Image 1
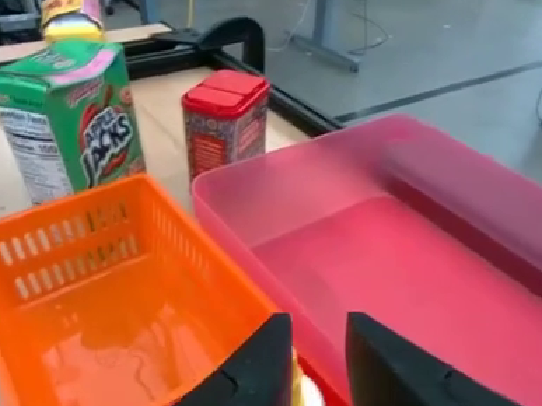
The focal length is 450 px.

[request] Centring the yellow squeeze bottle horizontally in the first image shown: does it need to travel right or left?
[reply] right
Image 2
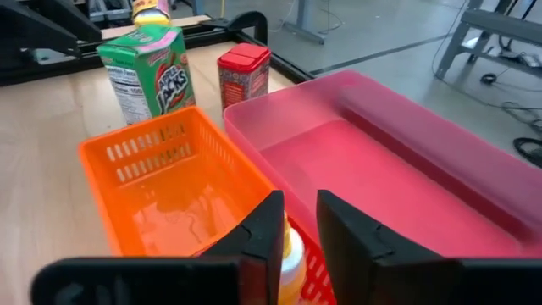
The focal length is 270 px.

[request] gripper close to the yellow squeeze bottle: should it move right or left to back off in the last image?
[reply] right
